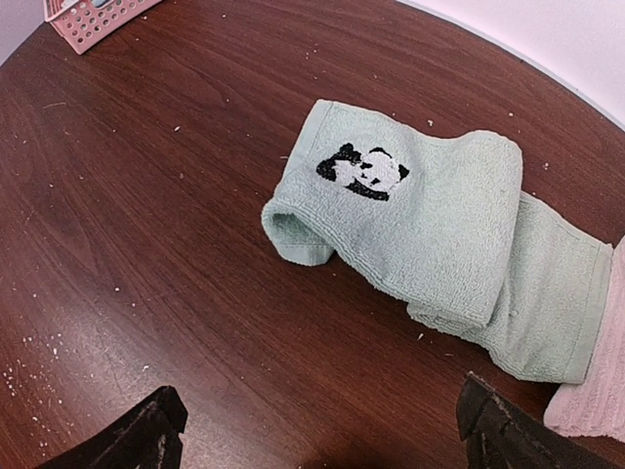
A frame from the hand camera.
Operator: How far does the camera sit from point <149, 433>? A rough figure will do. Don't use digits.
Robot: Seventy-two millimetres
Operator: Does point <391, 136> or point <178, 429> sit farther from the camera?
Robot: Point <391, 136>
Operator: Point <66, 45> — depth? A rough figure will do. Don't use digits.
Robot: Three hundred sixty-nine millimetres
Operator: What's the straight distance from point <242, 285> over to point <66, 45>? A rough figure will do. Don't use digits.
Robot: Five hundred eleven millimetres
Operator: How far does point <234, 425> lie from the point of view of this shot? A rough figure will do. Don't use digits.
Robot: One hundred ninety-one millimetres
